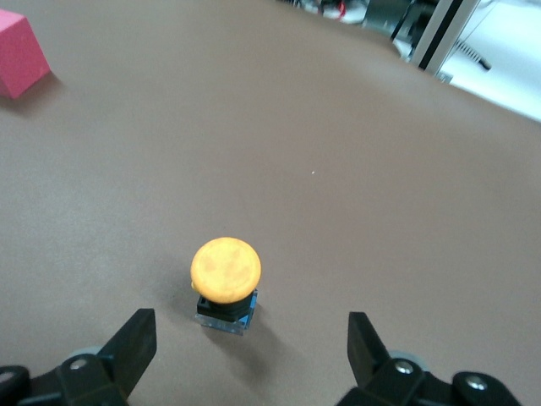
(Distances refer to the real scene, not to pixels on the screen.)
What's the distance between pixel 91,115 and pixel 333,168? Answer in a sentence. They're about 25.5 centimeters apart.
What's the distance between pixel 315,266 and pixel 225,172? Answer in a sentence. They're about 12.4 centimeters apart.
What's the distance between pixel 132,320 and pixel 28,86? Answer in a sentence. They're about 34.1 centimeters apart.
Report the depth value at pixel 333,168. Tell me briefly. Maybe 33.6 centimeters.
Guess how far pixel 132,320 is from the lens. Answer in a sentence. The camera is 13.4 centimeters from pixel 132,320.
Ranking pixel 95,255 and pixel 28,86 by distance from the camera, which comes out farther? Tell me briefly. Pixel 28,86.
